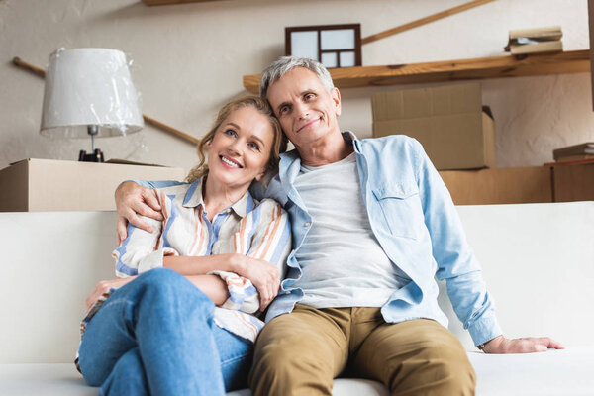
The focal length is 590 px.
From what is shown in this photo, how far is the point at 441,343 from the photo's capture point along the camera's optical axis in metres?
1.02

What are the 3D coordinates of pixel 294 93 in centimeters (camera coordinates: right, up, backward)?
(-1, 25, -143)

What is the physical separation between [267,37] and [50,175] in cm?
147

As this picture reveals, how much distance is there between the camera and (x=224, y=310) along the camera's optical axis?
1.13 m

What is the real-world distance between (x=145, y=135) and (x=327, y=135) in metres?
1.81

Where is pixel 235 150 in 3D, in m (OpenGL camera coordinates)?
(-0.14, 0.11, -1.33)

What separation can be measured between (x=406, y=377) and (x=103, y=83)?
6.37 ft

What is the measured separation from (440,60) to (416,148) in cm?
153

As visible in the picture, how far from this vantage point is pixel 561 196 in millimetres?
2379

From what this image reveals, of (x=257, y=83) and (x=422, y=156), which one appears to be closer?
(x=422, y=156)

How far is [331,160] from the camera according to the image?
1.48m

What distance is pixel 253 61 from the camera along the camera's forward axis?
2.93 meters

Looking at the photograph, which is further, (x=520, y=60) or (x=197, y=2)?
(x=197, y=2)

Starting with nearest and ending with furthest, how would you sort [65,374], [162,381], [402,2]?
[162,381] < [65,374] < [402,2]

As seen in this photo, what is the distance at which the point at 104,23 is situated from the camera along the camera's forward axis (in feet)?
10.1

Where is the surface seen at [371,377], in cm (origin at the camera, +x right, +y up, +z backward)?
(14, -34, -113)

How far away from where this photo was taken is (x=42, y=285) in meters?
1.40

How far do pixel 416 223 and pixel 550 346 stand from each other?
0.39 metres

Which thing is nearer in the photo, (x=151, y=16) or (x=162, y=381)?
(x=162, y=381)

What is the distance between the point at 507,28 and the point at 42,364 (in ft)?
7.91

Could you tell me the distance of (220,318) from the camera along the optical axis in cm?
110

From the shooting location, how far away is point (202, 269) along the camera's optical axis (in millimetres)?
1194

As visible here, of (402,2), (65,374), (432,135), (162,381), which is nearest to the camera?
(162,381)
